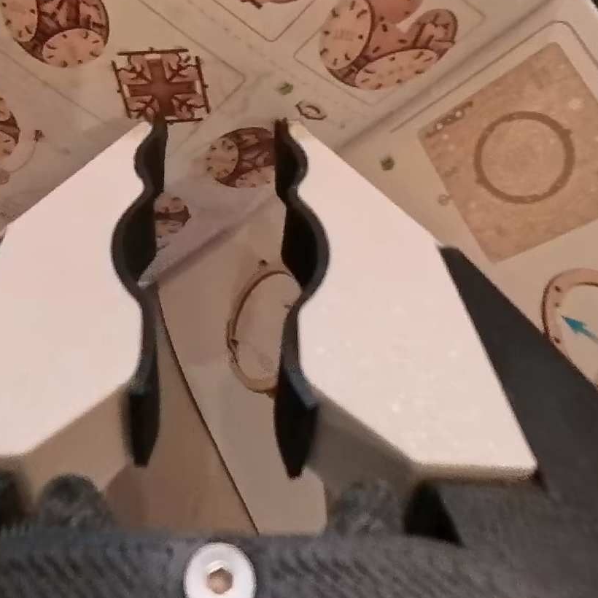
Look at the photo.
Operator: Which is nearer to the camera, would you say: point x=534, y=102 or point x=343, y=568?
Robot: point x=343, y=568
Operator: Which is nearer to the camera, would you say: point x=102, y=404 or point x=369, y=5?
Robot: point x=102, y=404
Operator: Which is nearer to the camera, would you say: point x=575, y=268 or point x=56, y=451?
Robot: point x=56, y=451
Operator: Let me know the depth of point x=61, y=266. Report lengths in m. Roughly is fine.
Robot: 0.09 metres
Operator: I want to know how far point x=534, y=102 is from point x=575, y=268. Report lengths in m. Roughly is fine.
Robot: 0.04 metres
